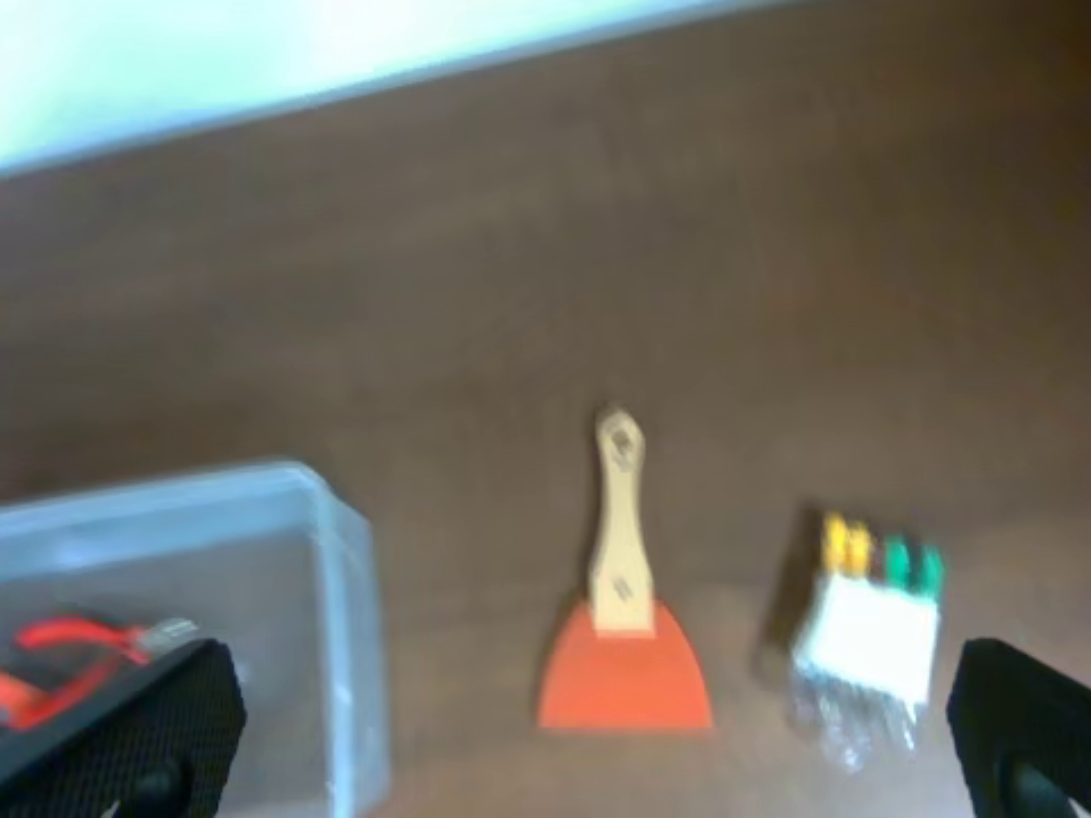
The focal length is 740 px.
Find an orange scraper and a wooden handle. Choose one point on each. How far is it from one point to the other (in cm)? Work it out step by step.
Orange scraper: at (623, 685), depth: about 41.7 cm
Wooden handle: at (623, 603), depth: about 42.2 cm
Gap in the image plane: about 4.5 cm
Depth gap = 42.2 - 41.7 = 0.5 cm
Total distance = sqrt(gap in the image plane^2 + depth gap^2) = sqrt(4.5^2 + 0.5^2) = 4.5 cm
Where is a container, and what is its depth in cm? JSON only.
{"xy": [235, 548], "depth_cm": 46.5}
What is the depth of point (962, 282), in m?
0.484
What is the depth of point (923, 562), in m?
0.414
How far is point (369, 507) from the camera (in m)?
0.467
